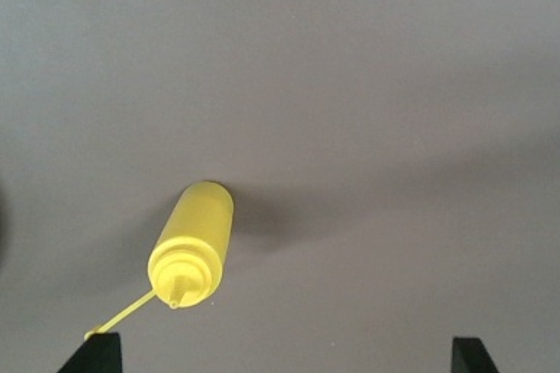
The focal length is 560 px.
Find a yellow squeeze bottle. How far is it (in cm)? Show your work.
Position in the image: (187, 257)
Edge pixels: (150, 259), (206, 297)
Size in pixels = √((206 − 150)² + (297 − 259)²) = 68 px
Actual size ≈ 4.5 cm
Depth = focal length × actual size / size in pixels = 560 × 4.5 / 68 = 37.1 cm
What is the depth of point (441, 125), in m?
0.50
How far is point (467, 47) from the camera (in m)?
0.48
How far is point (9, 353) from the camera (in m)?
0.51
